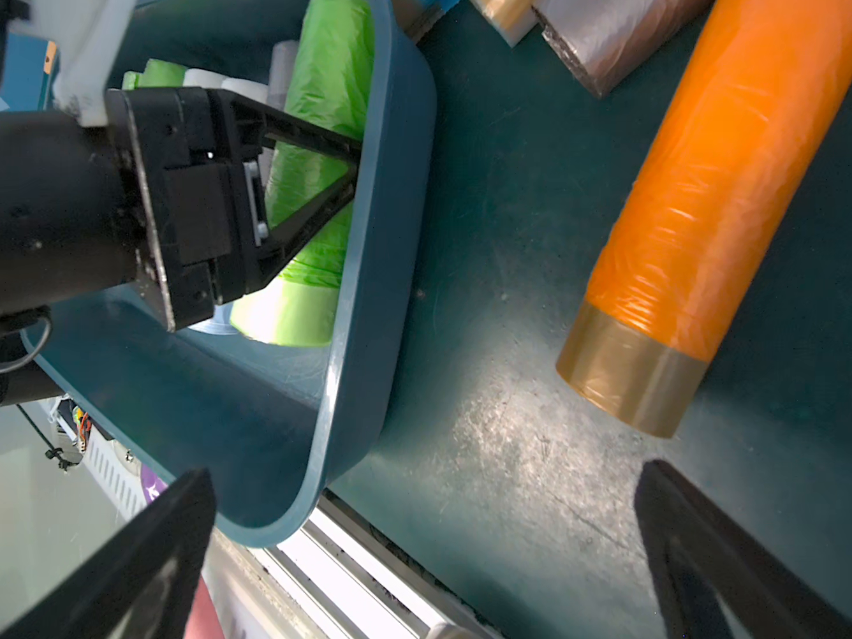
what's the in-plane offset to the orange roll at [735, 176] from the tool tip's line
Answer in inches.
right 3.7 inches and up 2.0 inches
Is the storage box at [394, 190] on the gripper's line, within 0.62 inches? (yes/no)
no
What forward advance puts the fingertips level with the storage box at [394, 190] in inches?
4.6 inches
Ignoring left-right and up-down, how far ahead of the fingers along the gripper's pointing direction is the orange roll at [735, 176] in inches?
2.6 inches
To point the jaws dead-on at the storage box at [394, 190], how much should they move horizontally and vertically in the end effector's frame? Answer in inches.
left 0.4 inches and up 1.1 inches
